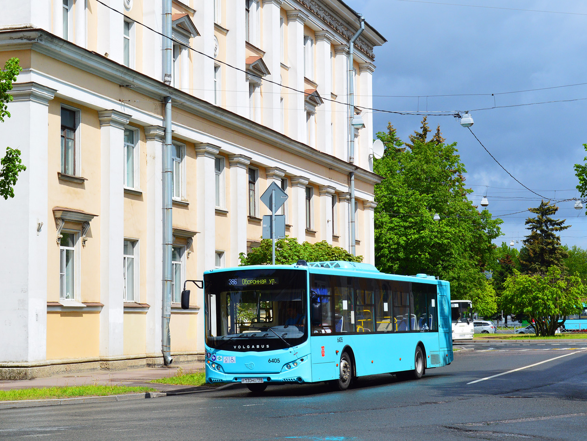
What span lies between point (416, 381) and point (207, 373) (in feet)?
20.0

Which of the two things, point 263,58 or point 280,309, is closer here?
point 280,309

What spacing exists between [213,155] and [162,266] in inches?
217

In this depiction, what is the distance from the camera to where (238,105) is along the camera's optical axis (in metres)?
32.6

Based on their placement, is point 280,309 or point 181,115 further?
point 181,115

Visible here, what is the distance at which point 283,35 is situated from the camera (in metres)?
37.2

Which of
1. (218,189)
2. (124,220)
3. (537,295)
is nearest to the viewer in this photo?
(124,220)

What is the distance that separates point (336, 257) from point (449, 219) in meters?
26.2

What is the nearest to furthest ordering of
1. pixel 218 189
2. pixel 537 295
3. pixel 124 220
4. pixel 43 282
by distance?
1. pixel 43 282
2. pixel 124 220
3. pixel 218 189
4. pixel 537 295

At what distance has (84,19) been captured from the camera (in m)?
24.0

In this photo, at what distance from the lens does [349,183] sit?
142ft

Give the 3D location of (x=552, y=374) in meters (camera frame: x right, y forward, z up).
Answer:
(6.81, 22.19, -4.05)

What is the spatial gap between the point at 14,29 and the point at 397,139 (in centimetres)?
4960

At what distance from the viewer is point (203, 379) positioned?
1953 cm

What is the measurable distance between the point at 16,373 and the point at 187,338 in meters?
8.95

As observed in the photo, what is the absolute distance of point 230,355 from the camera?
16.7 m

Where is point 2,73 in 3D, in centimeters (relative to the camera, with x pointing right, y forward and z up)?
(-569, 1636, 288)

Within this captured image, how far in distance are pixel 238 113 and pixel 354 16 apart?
44.1 ft

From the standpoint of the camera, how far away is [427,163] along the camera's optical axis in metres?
56.2

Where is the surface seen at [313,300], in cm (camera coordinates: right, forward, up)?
(41, 1688, -161)

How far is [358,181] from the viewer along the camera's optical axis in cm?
4474

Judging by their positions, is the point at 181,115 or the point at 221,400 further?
the point at 181,115

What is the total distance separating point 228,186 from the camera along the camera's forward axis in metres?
32.0
